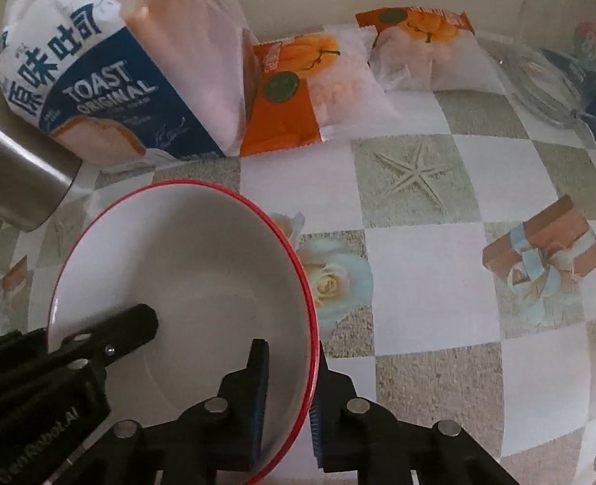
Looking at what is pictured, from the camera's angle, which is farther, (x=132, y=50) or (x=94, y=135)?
(x=94, y=135)

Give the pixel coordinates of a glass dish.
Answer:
(569, 82)

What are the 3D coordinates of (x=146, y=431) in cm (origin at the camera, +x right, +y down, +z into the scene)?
(-4.1, 5.1, 6.1)

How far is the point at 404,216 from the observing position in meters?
0.146

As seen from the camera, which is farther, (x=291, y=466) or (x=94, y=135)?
(x=94, y=135)

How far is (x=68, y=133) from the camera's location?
135 millimetres

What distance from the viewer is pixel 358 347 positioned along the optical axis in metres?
0.128

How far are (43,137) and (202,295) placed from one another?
0.208 m

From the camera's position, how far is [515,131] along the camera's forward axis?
0.155 m

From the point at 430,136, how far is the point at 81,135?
213 mm

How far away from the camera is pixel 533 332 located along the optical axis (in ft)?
0.370

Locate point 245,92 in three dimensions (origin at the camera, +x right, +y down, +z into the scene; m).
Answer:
(-0.029, -0.088, 0.156)

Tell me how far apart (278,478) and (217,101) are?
0.192 meters

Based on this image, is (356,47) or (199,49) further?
(356,47)

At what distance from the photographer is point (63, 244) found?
0.185 metres

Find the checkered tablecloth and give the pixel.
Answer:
[447,267]

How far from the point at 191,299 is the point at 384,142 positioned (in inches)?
5.43

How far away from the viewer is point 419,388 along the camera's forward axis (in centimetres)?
11.6

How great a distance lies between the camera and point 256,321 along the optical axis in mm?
131
